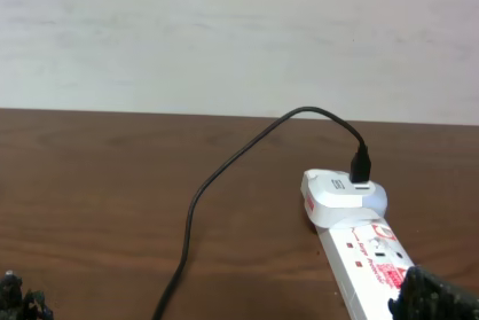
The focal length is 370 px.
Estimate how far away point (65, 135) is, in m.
0.551
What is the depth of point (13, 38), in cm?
56.3
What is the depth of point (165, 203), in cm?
41.2
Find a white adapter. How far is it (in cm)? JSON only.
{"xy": [370, 262], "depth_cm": 30.8}
